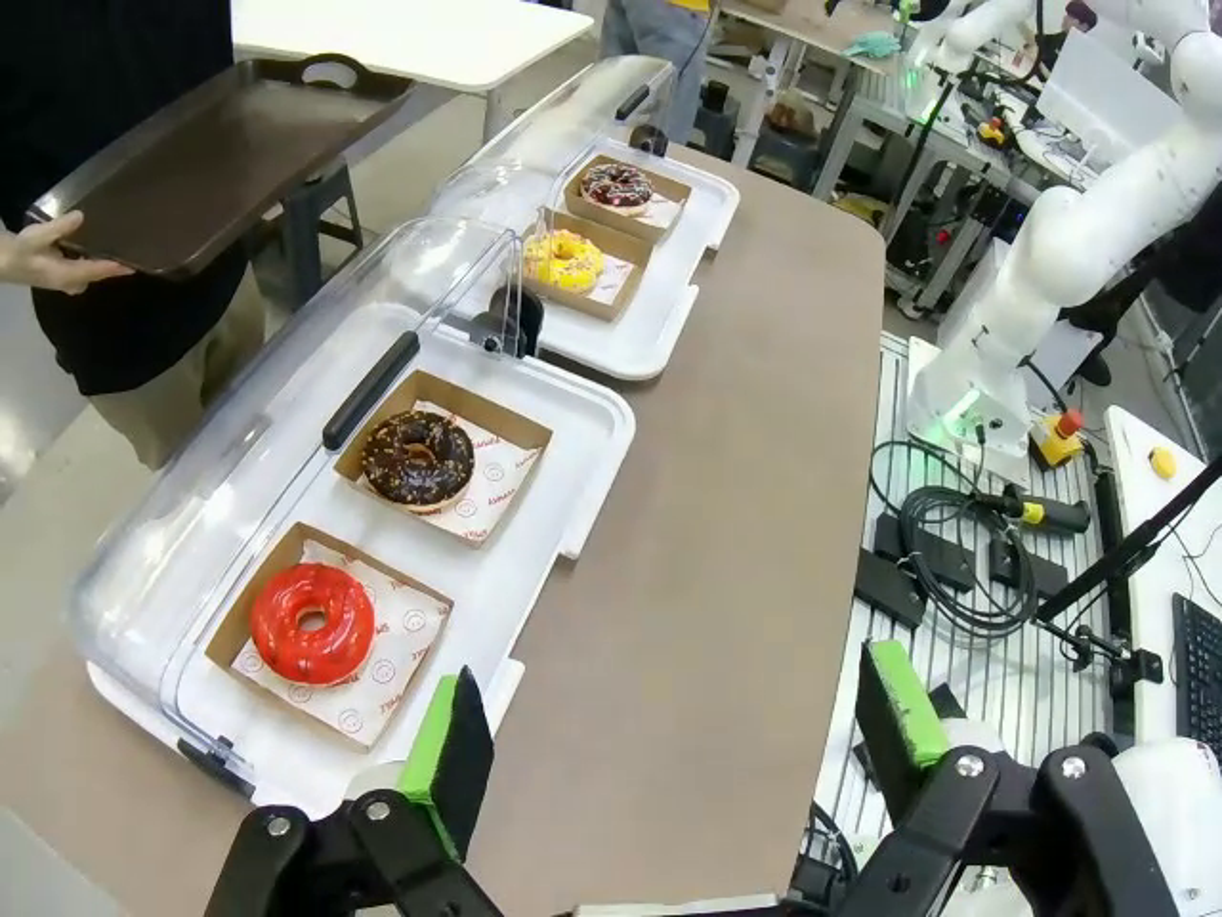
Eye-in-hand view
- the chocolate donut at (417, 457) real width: 9.1 cm
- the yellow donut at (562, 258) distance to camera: 75.5 cm
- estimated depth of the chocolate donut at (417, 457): 55.7 cm
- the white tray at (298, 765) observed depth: 40.9 cm
